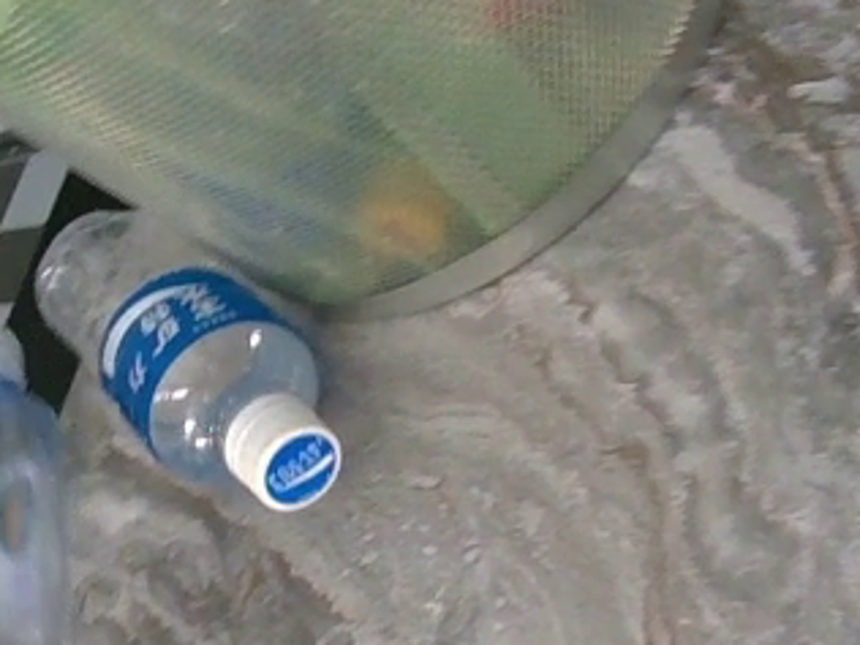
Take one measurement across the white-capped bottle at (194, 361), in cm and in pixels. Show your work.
True size ≈ 5.8 cm
Edge pixels: (132, 424), (259, 297)
Size in the image = √((259 − 132)² + (424 − 297)²) = 180 px
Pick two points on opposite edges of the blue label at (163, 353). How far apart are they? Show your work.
True size ≈ 5.7 cm
Edge pixels: (114, 398), (241, 283)
Size in the image = √((241 − 114)² + (398 − 283)²) = 171 px
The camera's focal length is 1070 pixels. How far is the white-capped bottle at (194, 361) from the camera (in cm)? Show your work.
Distance = focal length × true size ÷ size in the image = 1070 × 5.8 ÷ 180 = 34.5 cm
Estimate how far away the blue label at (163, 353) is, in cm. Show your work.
Distance = focal length × true size ÷ size in the image = 1070 × 5.7 ÷ 171 = 35.7 cm
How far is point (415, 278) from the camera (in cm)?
34.4
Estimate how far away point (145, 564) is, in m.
0.40
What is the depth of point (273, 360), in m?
0.33
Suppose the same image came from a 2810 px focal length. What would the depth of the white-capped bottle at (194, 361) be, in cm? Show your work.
Distance = focal length × true size ÷ size in the image = 2810 × 5.8 ÷ 180 = 90.5 cm
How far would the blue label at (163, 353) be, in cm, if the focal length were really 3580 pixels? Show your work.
Distance = focal length × true size ÷ size in the image = 3580 × 5.7 ÷ 171 = 119.3 cm
